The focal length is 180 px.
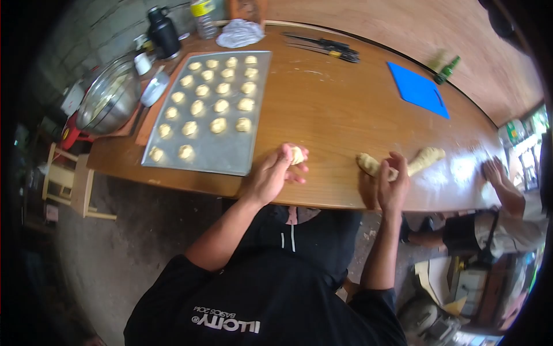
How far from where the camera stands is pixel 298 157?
32.0cm

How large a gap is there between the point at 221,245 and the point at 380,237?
360mm

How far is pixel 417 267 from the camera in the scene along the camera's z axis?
102.3cm

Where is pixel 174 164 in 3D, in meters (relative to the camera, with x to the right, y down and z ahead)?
(-0.289, -0.023, 0.403)

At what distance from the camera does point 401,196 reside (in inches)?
13.20

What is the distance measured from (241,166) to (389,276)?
45.9cm

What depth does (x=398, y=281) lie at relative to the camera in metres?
1.053

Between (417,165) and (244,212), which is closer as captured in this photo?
(244,212)

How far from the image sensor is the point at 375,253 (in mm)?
367

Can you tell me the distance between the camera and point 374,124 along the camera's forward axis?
0.497m

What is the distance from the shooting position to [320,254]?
52.6 centimetres

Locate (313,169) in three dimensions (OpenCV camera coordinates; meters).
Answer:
(0.075, -0.011, 0.452)

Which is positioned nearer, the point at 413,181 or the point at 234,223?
the point at 234,223

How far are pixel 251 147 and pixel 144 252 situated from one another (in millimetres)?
1578

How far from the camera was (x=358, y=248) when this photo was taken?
3.449ft

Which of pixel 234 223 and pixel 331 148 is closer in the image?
pixel 234 223

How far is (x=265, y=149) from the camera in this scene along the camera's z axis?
17.04 inches

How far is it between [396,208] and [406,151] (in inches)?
9.42

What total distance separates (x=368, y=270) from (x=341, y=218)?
0.230 meters

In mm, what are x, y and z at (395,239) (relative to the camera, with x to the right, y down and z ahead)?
(269, 159, 345)

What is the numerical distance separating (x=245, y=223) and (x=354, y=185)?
0.288 metres
